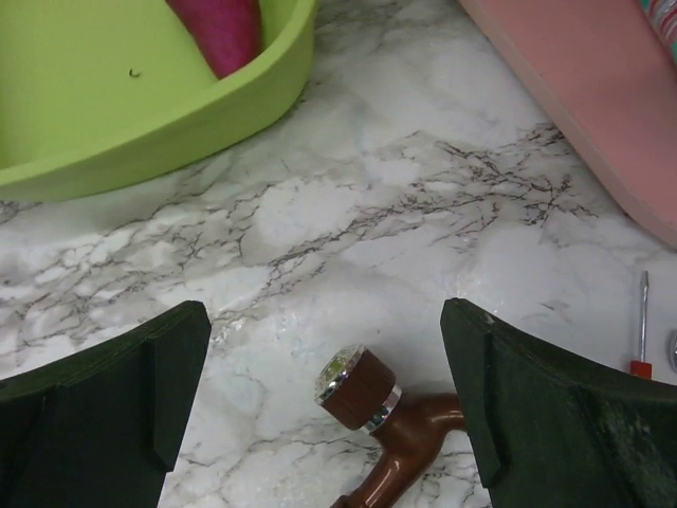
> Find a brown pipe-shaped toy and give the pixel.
(x=391, y=413)
